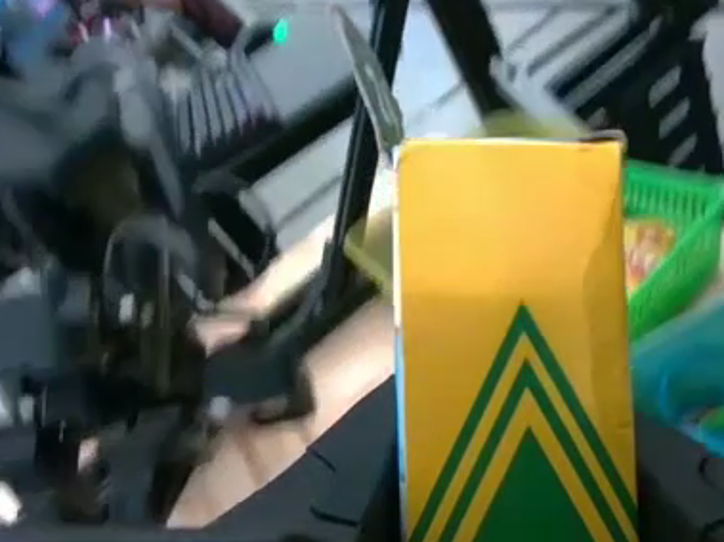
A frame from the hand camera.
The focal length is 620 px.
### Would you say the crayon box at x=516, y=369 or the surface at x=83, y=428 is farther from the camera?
I think the surface at x=83, y=428.

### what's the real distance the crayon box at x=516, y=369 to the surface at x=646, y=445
Just about 2.2 cm.

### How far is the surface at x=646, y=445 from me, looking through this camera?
7.2 cm.

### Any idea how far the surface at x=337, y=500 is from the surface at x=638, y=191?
About 40.1 cm apart.

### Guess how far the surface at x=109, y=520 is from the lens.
Around 26.5 cm.

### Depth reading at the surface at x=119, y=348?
It's 27.8 cm away.

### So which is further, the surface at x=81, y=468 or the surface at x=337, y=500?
That's the surface at x=81, y=468.

